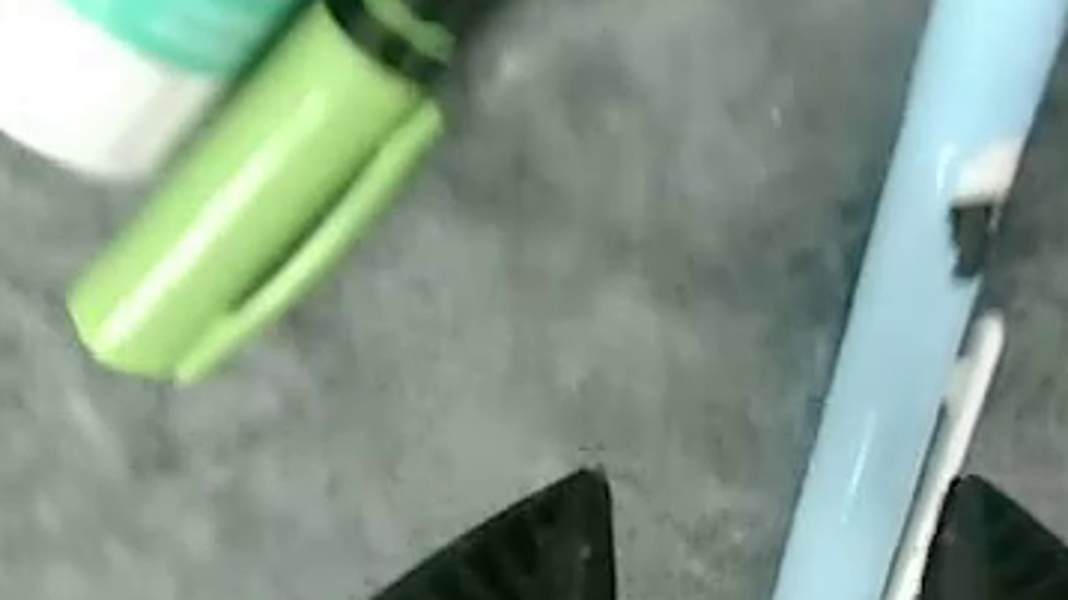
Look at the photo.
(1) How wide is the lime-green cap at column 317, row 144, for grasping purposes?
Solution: I'd estimate 1.5 cm.
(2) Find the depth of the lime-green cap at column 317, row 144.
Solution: Its depth is about 11.4 cm.
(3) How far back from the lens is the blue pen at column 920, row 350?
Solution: Somewhere near 12.3 cm.
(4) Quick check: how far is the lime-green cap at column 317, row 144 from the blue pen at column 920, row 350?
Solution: Roughly 5.6 cm.
